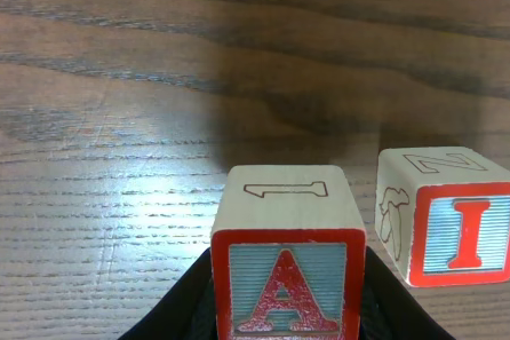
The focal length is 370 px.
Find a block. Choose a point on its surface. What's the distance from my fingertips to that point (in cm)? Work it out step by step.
Where the fingertips would meet: pixel (281, 266), depth ≈ 9.5 cm
Block: pixel (288, 232), depth ≈ 7.3 cm
Forward = object depth − fingertip depth = 7.3 − 9.5 = -2.2 cm
Right of the fingertips ≈ 0.2 cm
Down from the fingertips ≈ -1.4 cm
Total distance = √(forward² + right² + down²) = √((-2.2)² + 0.2² + (-1.4)²) = 2.6 cm
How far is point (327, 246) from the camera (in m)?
0.074
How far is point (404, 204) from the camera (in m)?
0.099
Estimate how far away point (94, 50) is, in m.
0.105
